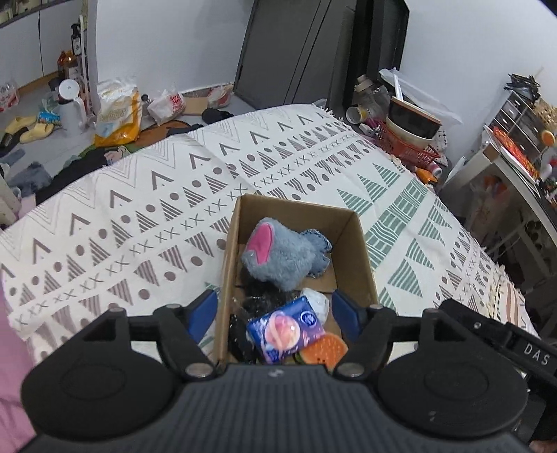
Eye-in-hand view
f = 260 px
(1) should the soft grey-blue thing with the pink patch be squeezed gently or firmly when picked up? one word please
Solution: gently
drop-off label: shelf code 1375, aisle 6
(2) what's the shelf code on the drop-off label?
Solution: the shelf code is 1375.
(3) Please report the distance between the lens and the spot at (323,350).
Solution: 10.1 inches.
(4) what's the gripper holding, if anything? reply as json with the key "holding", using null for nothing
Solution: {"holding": null}
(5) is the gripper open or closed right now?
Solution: it looks open
